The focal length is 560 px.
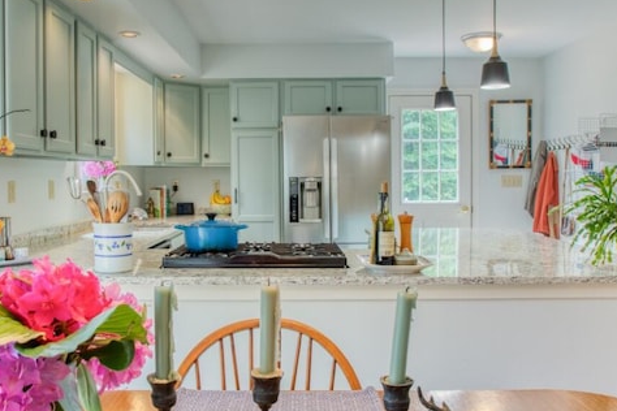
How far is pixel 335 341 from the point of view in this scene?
202 centimetres

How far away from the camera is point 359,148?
4.31 m

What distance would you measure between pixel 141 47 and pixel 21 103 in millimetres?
1427

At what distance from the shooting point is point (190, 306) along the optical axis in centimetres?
199

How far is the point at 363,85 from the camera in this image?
462 cm

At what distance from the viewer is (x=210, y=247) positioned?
2249 millimetres

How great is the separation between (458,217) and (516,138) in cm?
94

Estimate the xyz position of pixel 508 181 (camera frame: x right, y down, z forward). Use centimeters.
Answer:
(191, -23, 546)

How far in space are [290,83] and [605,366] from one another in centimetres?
324

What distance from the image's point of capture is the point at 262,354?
558 millimetres

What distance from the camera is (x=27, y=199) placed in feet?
9.42

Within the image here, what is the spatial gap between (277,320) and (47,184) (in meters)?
2.94

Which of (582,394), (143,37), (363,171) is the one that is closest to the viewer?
(582,394)

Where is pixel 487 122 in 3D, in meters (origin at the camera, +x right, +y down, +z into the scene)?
(1.70, -0.79, 5.42)

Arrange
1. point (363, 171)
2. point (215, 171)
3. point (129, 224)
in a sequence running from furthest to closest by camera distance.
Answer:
point (215, 171) > point (363, 171) > point (129, 224)

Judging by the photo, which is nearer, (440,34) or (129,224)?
(129,224)

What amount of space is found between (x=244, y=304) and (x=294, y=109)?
9.37 feet

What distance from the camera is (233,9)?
3666 millimetres

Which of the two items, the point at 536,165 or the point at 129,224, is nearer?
the point at 129,224

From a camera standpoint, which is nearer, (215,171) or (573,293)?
(573,293)

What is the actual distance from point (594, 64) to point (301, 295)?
3.77 metres

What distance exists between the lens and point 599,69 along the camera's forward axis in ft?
14.8

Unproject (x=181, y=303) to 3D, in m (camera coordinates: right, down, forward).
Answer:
(-0.45, 0.35, 1.98)
